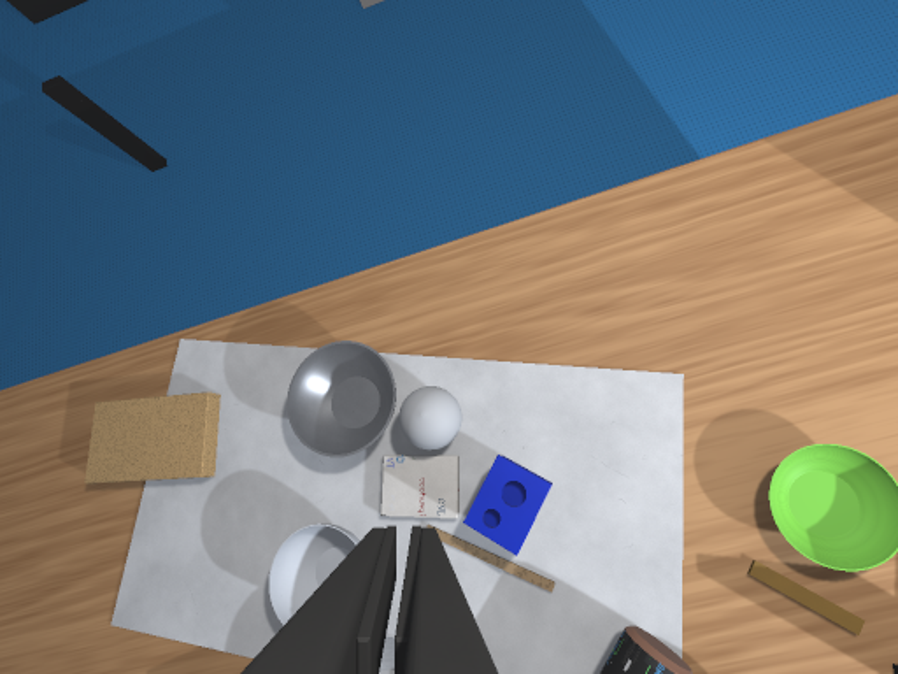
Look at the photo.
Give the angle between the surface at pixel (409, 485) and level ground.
0 degrees
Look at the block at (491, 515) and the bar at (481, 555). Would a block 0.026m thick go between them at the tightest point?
nope
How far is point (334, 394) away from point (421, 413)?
0.121m
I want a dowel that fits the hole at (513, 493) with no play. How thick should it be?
0.020m
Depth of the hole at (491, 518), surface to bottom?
0.011m
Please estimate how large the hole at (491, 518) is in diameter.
0.015m
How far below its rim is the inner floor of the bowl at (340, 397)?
0.036m
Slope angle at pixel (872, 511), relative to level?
37 degrees
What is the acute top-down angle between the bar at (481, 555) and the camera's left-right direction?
21 degrees
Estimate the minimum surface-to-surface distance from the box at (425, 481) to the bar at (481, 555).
0.006m
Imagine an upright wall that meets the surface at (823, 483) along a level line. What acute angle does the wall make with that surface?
90 degrees
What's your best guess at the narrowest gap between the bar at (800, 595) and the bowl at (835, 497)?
0.027m
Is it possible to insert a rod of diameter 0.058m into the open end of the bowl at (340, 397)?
yep
